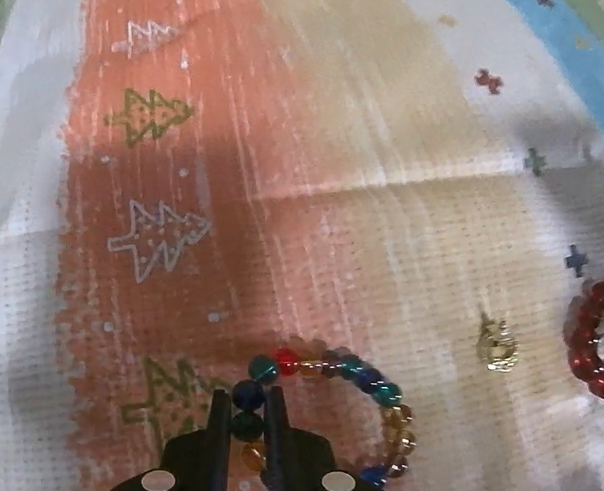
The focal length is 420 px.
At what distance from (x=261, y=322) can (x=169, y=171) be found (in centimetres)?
7.8

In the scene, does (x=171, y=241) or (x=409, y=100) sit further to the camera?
(x=409, y=100)

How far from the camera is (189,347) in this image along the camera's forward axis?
0.142 meters

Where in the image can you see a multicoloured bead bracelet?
(375,389)

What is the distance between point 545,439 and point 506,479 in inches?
1.01

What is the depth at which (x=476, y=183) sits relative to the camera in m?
0.189

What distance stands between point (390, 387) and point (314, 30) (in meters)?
0.196

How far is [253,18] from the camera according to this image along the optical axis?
0.738 ft

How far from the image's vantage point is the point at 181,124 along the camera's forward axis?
0.185 meters

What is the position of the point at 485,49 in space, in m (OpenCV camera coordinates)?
(0.123, -0.131, 0.235)

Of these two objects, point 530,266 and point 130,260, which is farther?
point 530,266

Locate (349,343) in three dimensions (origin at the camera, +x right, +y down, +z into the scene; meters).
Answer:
(0.018, 0.036, 0.151)

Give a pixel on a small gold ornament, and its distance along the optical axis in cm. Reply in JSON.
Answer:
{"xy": [498, 345], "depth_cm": 15.7}

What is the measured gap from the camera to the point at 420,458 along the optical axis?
135 mm

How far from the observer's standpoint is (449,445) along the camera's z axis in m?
0.138

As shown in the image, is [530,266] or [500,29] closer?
[530,266]

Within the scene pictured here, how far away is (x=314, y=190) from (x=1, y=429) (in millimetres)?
162

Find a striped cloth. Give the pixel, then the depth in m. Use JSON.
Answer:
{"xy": [308, 138], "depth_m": 0.189}

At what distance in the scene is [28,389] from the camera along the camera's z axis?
0.413 feet

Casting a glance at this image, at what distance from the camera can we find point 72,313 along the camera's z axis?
0.462 feet
